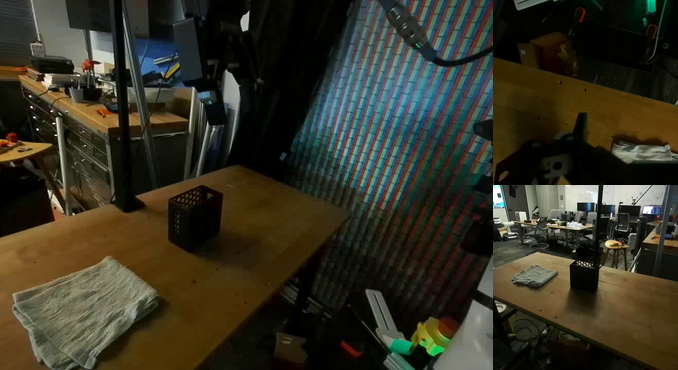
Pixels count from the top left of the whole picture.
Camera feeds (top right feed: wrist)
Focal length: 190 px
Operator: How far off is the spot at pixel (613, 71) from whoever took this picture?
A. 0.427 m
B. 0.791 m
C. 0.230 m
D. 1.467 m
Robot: D
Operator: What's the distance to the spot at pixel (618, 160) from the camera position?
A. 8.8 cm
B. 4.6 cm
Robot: A
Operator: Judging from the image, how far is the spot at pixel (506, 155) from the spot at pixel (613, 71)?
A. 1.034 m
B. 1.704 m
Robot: A
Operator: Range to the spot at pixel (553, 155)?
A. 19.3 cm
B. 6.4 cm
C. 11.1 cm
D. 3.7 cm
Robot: C
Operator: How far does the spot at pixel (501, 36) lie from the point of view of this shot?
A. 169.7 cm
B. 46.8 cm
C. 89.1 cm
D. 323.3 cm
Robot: A
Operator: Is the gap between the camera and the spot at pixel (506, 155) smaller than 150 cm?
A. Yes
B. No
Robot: A
